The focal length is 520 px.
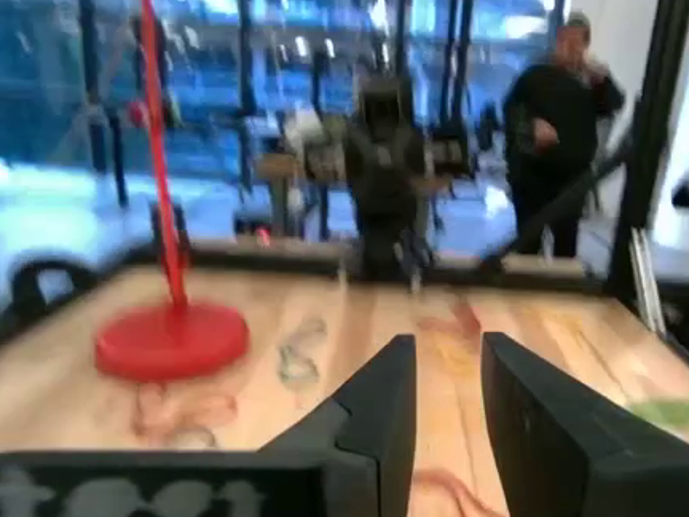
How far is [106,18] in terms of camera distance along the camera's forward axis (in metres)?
4.284

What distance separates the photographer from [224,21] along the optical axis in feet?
13.267

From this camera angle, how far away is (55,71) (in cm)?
435.6

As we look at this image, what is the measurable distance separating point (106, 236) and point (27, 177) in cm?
121.6

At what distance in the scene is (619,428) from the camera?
6.1 centimetres

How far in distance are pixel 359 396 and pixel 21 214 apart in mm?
4890

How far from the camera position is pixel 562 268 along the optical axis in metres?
0.824

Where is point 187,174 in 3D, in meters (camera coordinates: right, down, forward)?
(-1.302, -0.704, 4.551)

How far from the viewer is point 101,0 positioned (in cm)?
424.7

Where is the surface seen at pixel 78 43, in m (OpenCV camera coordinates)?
(-2.050, -1.674, 4.308)

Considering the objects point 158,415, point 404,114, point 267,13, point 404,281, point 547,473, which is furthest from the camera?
point 267,13

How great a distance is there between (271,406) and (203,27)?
4223 millimetres

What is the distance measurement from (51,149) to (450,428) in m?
4.882

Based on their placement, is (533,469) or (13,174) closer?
(533,469)

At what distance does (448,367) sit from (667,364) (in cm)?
26.0

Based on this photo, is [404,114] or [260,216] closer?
[404,114]

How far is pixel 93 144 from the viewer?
14.978 feet

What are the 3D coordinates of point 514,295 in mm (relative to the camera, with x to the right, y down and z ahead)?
(257, 57, 754)

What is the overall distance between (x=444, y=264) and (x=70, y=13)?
4509 mm

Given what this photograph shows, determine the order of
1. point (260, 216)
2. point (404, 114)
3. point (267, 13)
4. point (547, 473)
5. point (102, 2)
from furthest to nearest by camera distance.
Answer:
point (102, 2) > point (267, 13) > point (260, 216) > point (404, 114) > point (547, 473)

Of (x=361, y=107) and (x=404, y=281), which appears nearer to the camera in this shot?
(x=361, y=107)

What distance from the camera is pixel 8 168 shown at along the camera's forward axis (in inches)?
177.45

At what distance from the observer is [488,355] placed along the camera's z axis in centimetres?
9.4
